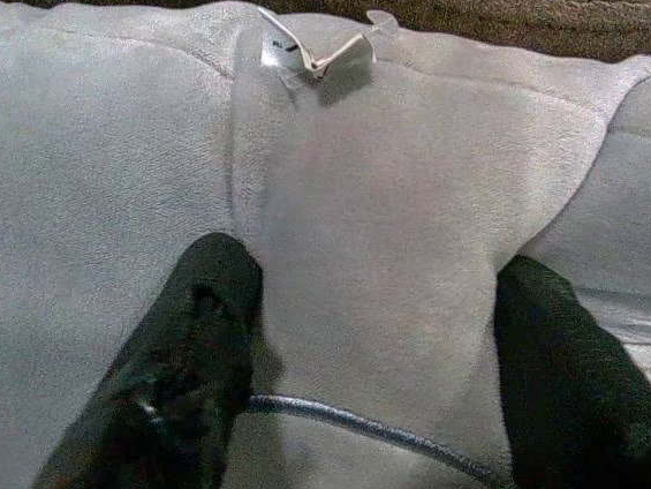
How far is the small white tag @ (281, 47) from me, looking through this camera? Answer in a sentence. In this image, the depth of the small white tag @ (281, 47) is roughly 9.8 centimeters.
how far is it the spot at (63, 395) to the small white tag @ (281, 47)
Answer in a sentence. The estimated distance from the small white tag @ (281, 47) to the spot at (63, 395) is 8.6 centimeters.
So how far away from us is the spot at (169, 108) in this picture? Answer in a sentence. The spot at (169, 108) lies at roughly 9.8 centimeters from the camera.
Looking at this photo, what's the depth of the spot at (63, 395)? Answer in a sentence. The distance between the lens and the spot at (63, 395) is 9.7 centimeters.
How far back from the lens is the spot at (194, 234)? Answer in a sentence. The estimated depth of the spot at (194, 234) from the camera is 9.9 centimeters.
